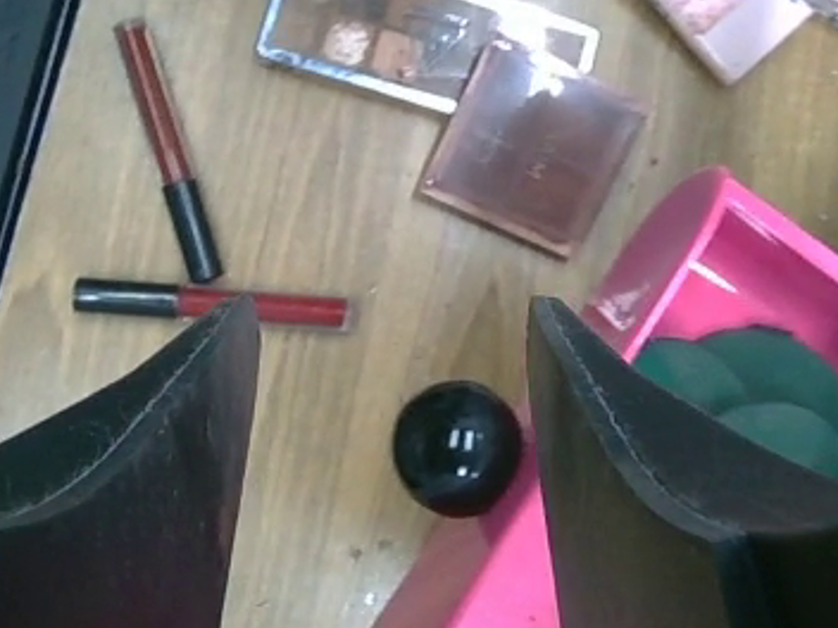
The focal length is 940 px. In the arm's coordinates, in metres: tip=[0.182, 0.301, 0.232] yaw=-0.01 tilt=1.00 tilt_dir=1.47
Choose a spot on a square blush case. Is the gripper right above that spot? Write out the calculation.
Square blush case: pixel (529, 155)
Where the gripper would land: (340, 316)
Gap right in the image ~ 0.071 m
Gap up in the image ~ 0.061 m
Image right, in the arm's axes = (cos(yaw), sin(yaw)) = (cos(-0.01), sin(-0.01)) = (1.000, -0.010)
Image up, in the arm's axes = (-sin(yaw), cos(yaw)) = (0.010, 1.000)
Move = gap right * image right + gap up * image up = 0.071 * (1.000, -0.010) + 0.061 * (0.010, 1.000) = (0.072, 0.060) m
Goal = tip + move = (0.182, 0.301) + (0.072, 0.060) = (0.254, 0.361) m
Length of the move = sqrt(0.072**2 + 0.060**2) = 0.094 m
Lined up (within 0.02 m)? 0.094 >= 0.02, so no
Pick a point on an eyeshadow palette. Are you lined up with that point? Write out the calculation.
Eyeshadow palette: pixel (382, 27)
Where the gripper would land: (340, 316)
Gap right in the image ~ 0.017 m
Gap up in the image ~ 0.113 m
Image right, in the arm's axes = (cos(yaw), sin(yaw)) = (cos(-0.01), sin(-0.01)) = (1.000, -0.010)
Image up, in the arm's axes = (-sin(yaw), cos(yaw)) = (0.010, 1.000)
Move = gap right * image right + gap up * image up = 0.017 * (1.000, -0.010) + 0.113 * (0.010, 1.000) = (0.018, 0.113) m
Goal = tip + move = (0.182, 0.301) + (0.018, 0.113) = (0.200, 0.414) m
Length of the move = sqrt(0.018**2 + 0.113**2) = 0.114 m
Lined up (within 0.02 m)? 0.114 >= 0.02, so no
